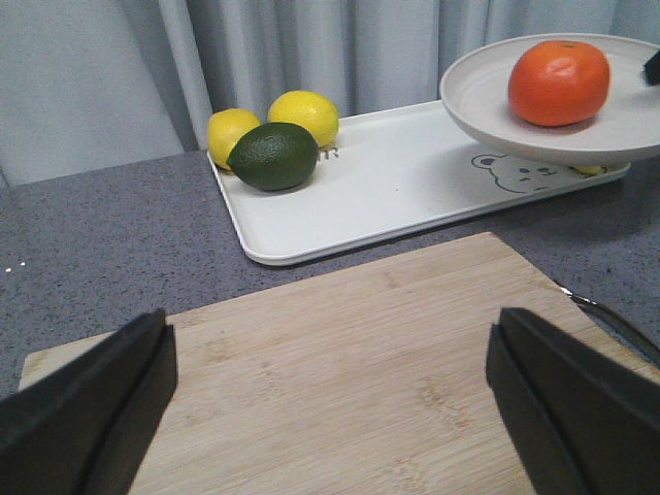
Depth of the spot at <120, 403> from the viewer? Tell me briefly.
The distance from the camera to the spot at <120, 403> is 8.4 cm.
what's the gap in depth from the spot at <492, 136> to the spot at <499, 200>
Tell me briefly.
Measured from the camera, the spot at <499, 200> sits behind the spot at <492, 136> by 6.9 cm.
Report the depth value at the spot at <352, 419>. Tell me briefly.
From the lens, the spot at <352, 419> is about 25.4 cm away.
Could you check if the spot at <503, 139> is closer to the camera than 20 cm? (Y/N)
N
